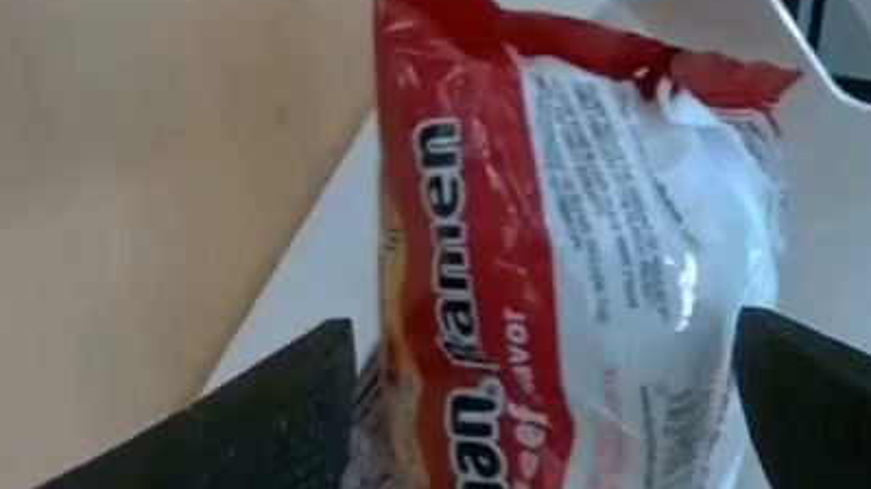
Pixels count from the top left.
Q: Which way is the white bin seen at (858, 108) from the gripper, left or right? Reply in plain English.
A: Right.
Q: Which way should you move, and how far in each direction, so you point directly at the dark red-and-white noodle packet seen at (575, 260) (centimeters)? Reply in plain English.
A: The offset is 0.4 cm to the right and 1.9 cm up.
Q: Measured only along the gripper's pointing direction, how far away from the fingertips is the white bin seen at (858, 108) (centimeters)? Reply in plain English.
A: I'd say 8.1 cm.
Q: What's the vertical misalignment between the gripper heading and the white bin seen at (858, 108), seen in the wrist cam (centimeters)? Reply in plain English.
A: 2.4 cm up relative to the gripper axis.
